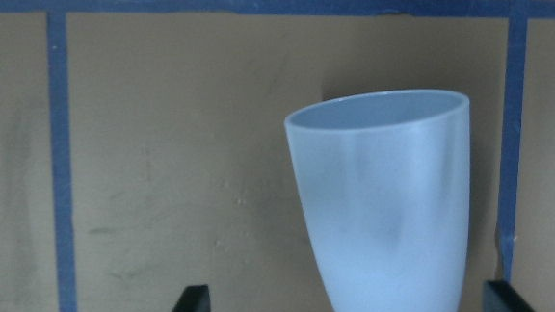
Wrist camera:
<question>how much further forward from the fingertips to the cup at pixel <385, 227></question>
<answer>about 0.5 in</answer>
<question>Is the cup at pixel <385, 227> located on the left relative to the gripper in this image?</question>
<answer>no</answer>
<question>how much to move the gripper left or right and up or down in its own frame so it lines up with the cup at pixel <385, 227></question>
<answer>right 0.7 in, up 0.8 in</answer>
